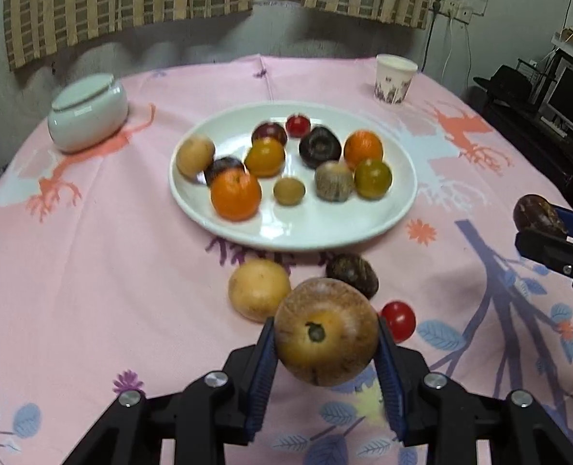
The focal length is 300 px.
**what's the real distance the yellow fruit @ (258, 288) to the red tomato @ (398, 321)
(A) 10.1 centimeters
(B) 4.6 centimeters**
(A)

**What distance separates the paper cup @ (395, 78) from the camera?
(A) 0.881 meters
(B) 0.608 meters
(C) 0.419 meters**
(C)

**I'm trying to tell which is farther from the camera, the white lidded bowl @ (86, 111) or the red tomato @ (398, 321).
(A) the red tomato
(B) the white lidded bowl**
(B)

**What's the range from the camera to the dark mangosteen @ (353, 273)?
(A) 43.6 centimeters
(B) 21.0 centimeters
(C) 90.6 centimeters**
(B)

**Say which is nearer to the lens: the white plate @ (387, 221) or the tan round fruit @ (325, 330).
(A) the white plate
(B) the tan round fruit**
(B)

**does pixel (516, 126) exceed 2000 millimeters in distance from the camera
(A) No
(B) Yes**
(A)

